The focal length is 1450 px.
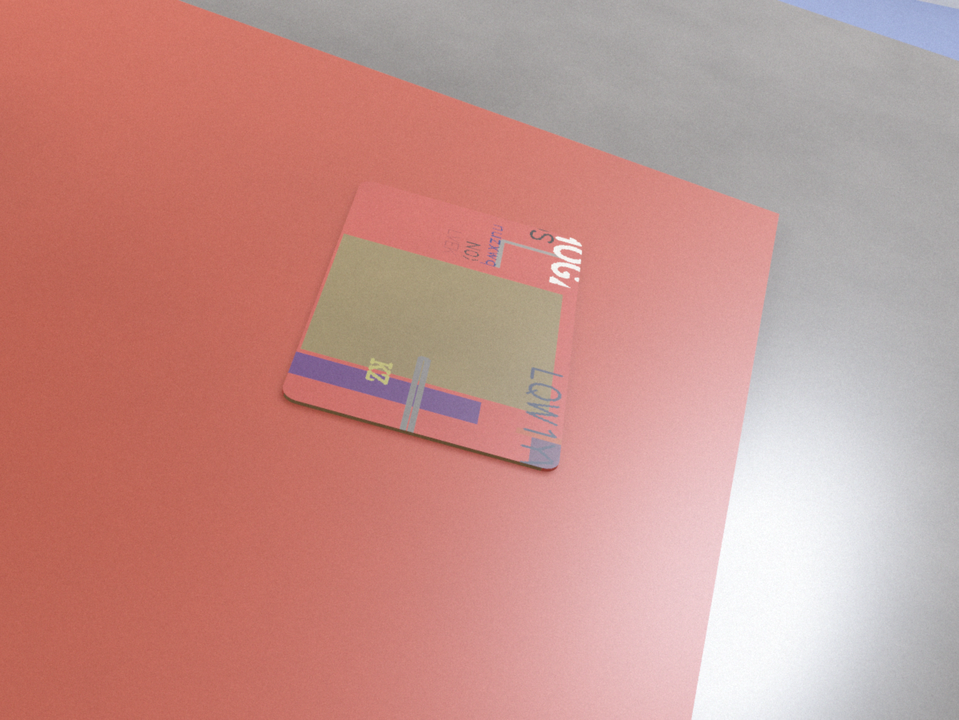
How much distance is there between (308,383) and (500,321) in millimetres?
51

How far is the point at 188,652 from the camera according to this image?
21.7cm

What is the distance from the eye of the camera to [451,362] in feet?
0.95

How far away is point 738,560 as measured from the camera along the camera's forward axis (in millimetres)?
270

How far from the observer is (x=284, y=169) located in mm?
335

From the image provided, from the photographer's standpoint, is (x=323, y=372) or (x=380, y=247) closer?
(x=323, y=372)

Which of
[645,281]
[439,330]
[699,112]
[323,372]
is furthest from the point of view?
[699,112]

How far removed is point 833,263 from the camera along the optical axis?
14.62 inches

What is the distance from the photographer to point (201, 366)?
0.27m

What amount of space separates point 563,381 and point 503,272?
38 mm

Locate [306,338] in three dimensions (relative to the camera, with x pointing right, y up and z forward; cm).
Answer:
(-3.4, 0.4, 28.4)

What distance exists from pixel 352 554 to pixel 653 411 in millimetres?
81

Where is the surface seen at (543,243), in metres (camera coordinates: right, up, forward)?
(0.015, 0.027, 0.336)

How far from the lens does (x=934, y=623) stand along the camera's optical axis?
0.27 metres

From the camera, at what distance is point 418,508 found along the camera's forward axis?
10.04 inches

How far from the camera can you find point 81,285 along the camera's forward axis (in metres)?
0.28

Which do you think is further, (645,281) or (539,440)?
(645,281)

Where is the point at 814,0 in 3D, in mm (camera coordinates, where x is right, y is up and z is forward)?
(768, 823, 3313)

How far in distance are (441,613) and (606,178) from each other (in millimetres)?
166

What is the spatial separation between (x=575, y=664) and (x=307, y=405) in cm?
7.1

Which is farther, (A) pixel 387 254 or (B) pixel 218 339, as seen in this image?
(A) pixel 387 254

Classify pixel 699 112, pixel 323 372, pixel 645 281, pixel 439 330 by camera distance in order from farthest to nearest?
pixel 699 112, pixel 645 281, pixel 439 330, pixel 323 372

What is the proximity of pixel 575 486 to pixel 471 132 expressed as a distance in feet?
0.43
